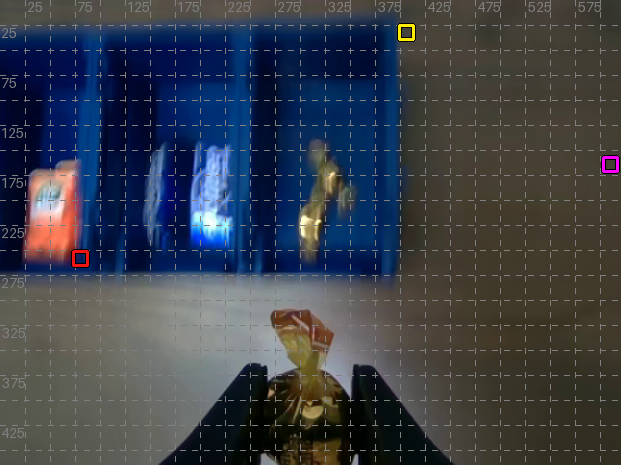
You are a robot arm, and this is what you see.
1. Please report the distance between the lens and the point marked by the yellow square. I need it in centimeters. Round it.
33 cm
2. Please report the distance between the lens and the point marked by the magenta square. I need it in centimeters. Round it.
32 cm
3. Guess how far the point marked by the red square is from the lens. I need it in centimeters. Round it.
28 cm
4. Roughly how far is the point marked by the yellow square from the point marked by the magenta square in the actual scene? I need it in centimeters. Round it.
19 cm
